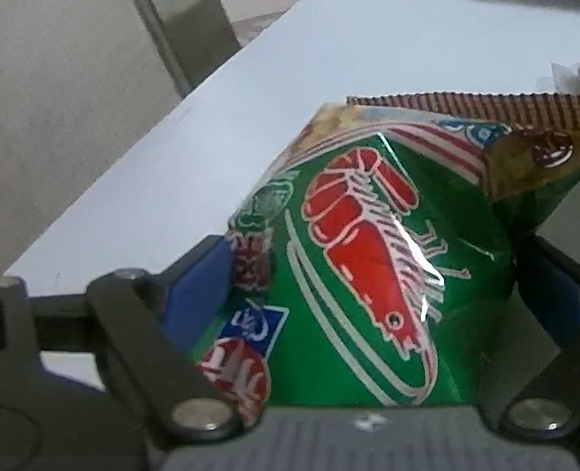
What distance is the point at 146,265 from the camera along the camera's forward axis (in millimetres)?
234

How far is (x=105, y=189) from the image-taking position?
28.1 centimetres

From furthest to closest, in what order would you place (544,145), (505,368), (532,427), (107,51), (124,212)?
(107,51) > (124,212) > (505,368) > (544,145) > (532,427)

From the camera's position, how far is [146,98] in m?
0.386

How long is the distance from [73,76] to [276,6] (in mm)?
238

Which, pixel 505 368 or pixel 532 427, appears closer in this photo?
pixel 532 427

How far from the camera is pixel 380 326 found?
110mm

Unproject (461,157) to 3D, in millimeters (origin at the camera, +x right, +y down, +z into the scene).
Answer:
(38, -17, 124)

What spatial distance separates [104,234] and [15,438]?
205 millimetres

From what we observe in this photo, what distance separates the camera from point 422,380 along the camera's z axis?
10.6 cm

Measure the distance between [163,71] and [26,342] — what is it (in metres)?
0.339

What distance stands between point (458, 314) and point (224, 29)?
34.2 cm

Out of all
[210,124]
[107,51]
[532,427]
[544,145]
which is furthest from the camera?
[107,51]

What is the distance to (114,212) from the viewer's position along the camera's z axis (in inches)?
10.47

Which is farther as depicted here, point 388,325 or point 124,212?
point 124,212

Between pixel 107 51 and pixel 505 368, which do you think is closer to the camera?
pixel 505 368

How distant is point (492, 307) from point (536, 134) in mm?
41

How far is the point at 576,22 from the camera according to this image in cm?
24.2

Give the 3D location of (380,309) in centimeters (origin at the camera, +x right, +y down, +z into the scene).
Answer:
(1.7, 1.5, 11.1)

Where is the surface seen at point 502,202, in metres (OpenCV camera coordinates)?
(0.048, -0.007, 0.126)

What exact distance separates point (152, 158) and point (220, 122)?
0.040 metres

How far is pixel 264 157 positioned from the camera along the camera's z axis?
10.03 inches

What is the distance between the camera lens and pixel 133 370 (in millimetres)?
76
